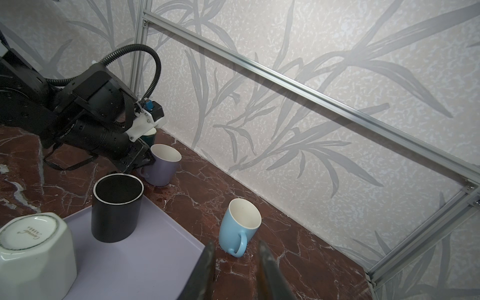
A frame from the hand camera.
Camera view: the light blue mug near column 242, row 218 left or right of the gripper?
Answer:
right
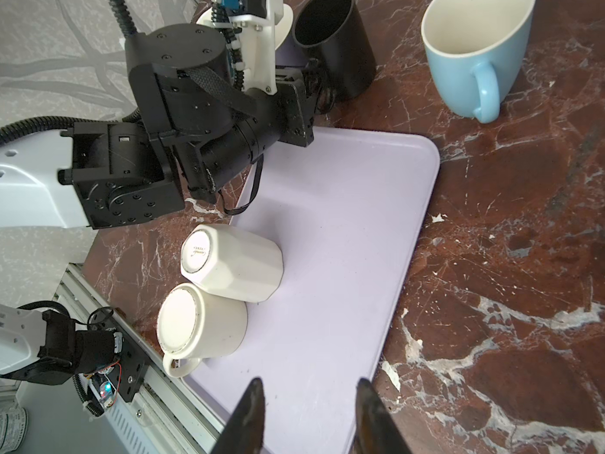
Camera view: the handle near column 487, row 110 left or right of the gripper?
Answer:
right
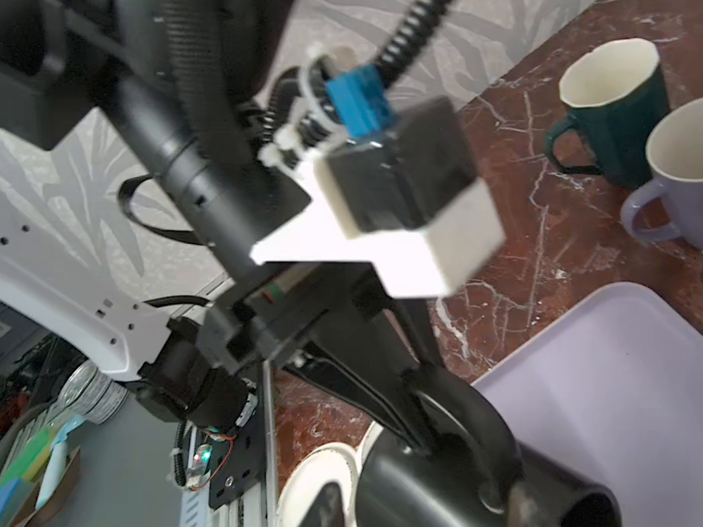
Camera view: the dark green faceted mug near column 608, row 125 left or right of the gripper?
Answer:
right
